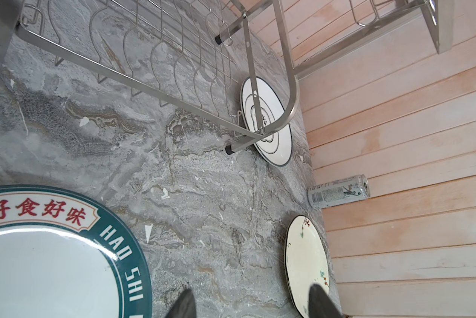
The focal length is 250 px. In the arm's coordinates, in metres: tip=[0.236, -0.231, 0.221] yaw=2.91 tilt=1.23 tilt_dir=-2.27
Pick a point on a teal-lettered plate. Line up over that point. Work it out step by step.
Teal-lettered plate: pixel (24, 281)
Going straight down, the gripper lands at: (45, 313)
Gap right in the image ≈ -0.022 m
Gap up in the image ≈ 0.020 m
Image right, in the arm's axes = (cos(yaw), sin(yaw)) = (cos(2.91), sin(2.91)) = (-0.973, 0.230)
Image up, in the arm's axes = (-sin(yaw), cos(yaw)) = (-0.230, -0.973)
Move = gap right × image right + gap up × image up = -0.022 × (-0.973, 0.230) + 0.020 × (-0.230, -0.973) = (0.017, -0.025) m
Target = tip + move = (0.236, -0.231) + (0.017, -0.025) = (0.253, -0.256) m
Length of the move = √(0.017² + (-0.025)²) = 0.030 m
Lined up already (within 0.02 m)? 0.030 ≥ 0.02, so no
